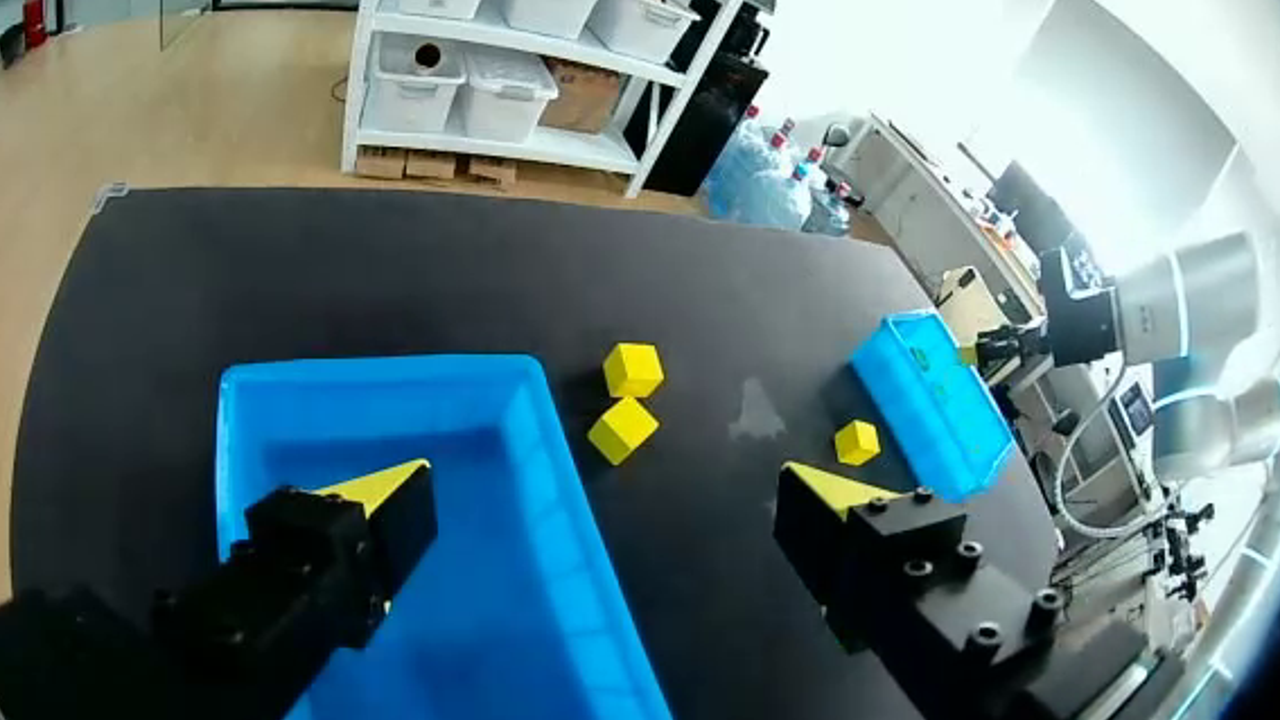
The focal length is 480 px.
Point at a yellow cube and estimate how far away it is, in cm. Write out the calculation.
Position in the image: (624, 423)
Endpoints: (600, 451), (645, 406)
Size in pixels = sqrt((645 - 600)^2 + (451 - 406)^2) = 64 px
True size: about 4.2 cm
Depth = focal length * true size / size in pixels = 480 * 4.2 / 64 = 31.5 cm
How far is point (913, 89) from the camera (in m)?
2.589
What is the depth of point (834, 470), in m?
0.377
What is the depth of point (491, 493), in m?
0.260
